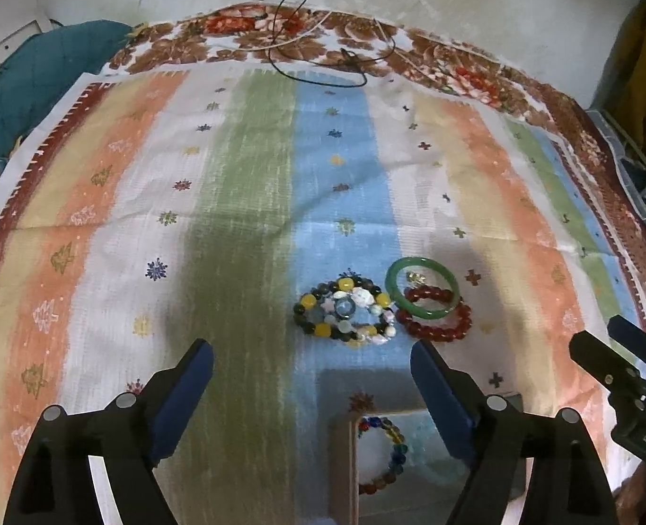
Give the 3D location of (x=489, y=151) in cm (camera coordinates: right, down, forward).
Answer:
(31.4, -20.9, 45.6)

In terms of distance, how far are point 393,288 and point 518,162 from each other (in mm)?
451

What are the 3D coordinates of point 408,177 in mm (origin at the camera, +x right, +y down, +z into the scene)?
(111, -109, 353)

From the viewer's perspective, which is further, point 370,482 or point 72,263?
point 72,263

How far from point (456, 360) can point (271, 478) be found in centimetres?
19.3

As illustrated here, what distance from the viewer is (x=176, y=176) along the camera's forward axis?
1.002 ft

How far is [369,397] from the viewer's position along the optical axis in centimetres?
22.0

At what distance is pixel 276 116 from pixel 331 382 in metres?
0.363

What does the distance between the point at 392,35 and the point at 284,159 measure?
23.25 inches

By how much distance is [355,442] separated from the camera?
0.470 ft

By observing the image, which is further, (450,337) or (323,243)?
(323,243)

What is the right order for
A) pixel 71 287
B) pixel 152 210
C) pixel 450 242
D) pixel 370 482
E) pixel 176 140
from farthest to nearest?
1. pixel 176 140
2. pixel 450 242
3. pixel 152 210
4. pixel 71 287
5. pixel 370 482

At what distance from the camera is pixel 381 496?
173mm

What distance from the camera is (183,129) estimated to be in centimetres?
35.1

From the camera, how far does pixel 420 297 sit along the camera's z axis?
273mm

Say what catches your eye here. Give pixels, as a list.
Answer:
- multicoloured glass-bead bracelet [389, 452]

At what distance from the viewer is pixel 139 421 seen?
0.060 m

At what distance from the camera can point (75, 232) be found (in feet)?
0.795
